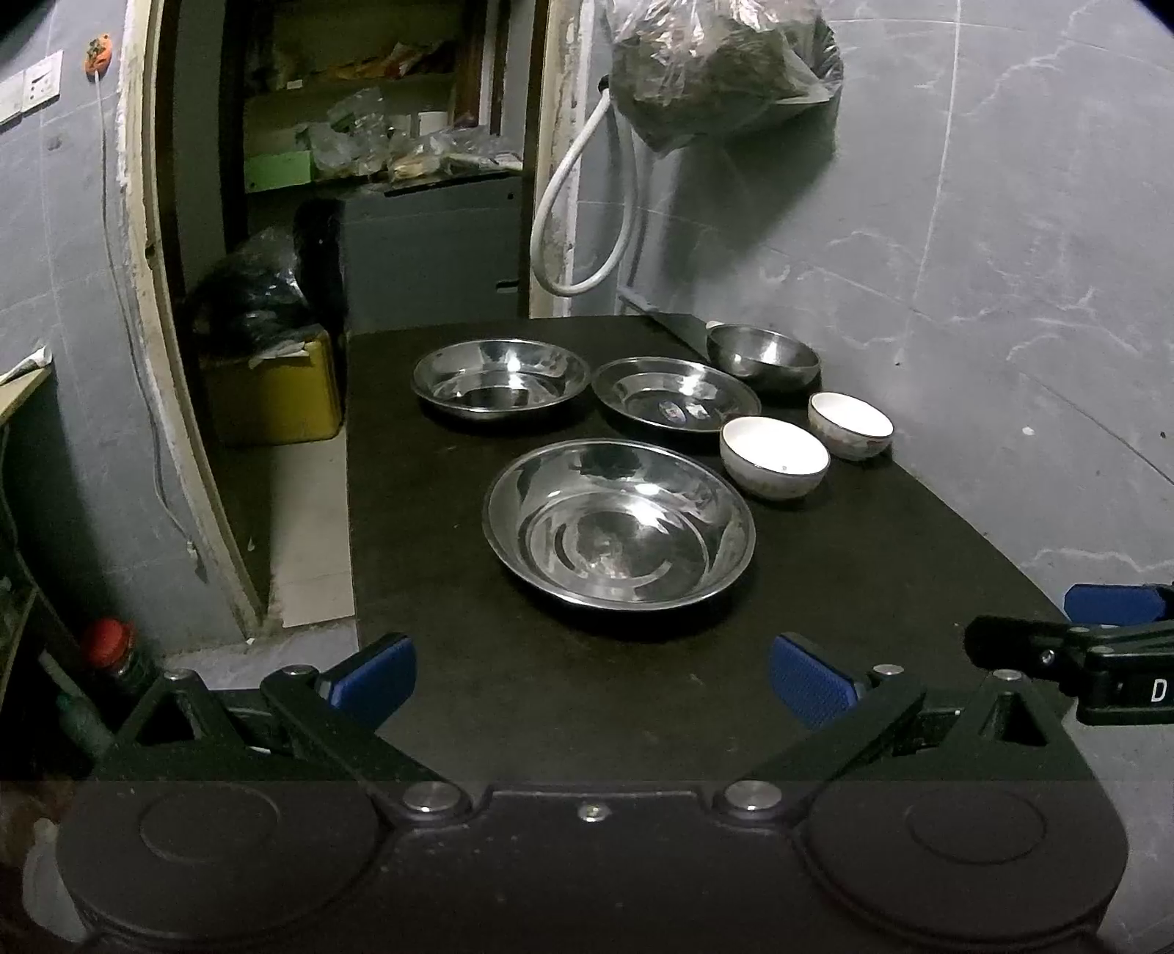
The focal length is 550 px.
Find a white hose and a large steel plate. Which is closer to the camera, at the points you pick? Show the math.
White hose: at (539, 234), depth ≈ 73.4 cm
Large steel plate: at (618, 523), depth ≈ 34.5 cm
Comparison: 34.5 < 73.4
Answer: large steel plate
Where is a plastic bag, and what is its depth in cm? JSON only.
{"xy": [720, 66], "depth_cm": 40.3}
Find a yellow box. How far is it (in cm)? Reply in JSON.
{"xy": [274, 392], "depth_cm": 153.8}
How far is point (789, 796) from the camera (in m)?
0.057
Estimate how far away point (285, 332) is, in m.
1.470
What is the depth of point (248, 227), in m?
1.518
